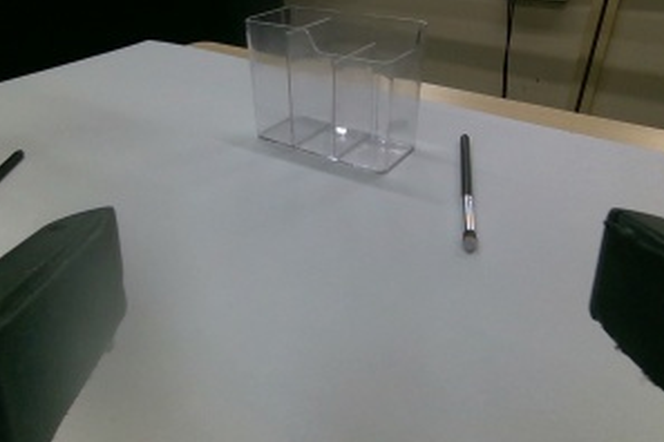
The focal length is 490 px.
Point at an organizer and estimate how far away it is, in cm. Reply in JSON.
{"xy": [334, 59], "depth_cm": 33.6}
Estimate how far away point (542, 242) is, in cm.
28.8
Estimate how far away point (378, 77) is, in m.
0.323
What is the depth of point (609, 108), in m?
1.364
